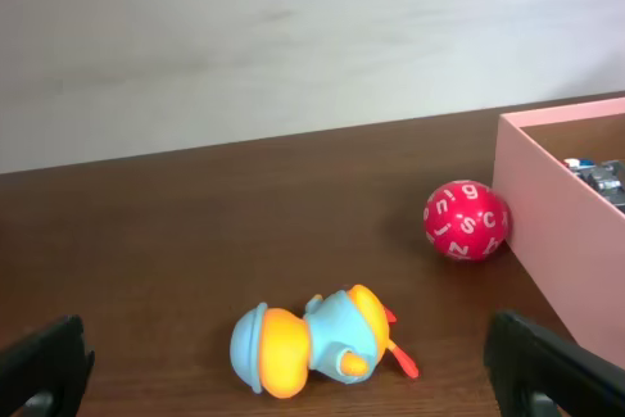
From fingertips to the duck toy, what's the distance?
Answer:
Roughly 0.166 m.
how far forward must the claw go to be level with the red numbered ball
Answer:
Roughly 0.208 m.
to reach the red numbered ball do the jaws go right? True or false?
Answer:
True.
